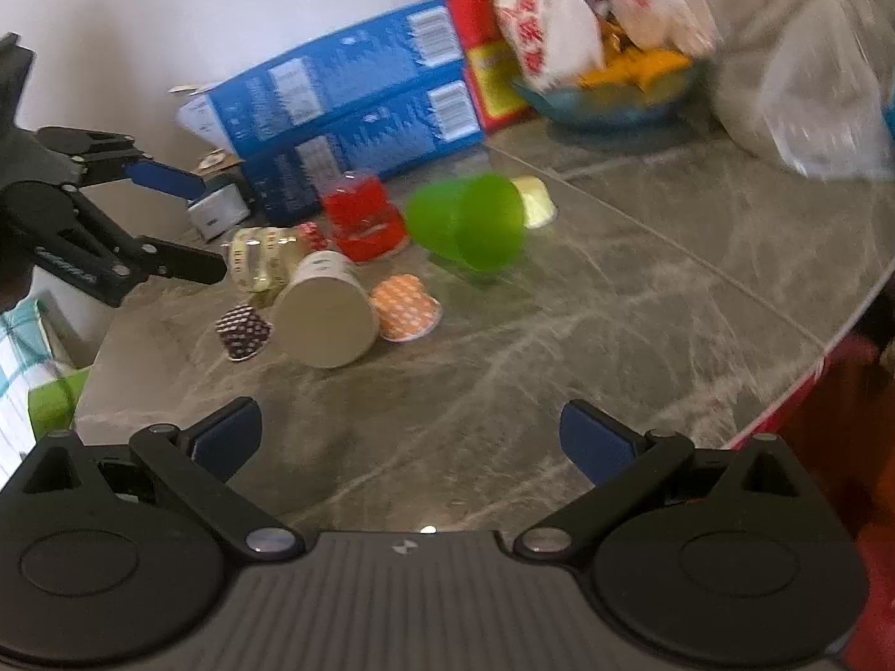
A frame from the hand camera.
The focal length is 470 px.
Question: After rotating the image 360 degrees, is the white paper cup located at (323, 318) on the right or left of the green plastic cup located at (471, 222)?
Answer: left

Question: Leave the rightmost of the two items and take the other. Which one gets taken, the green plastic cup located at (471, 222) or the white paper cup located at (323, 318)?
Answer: the white paper cup

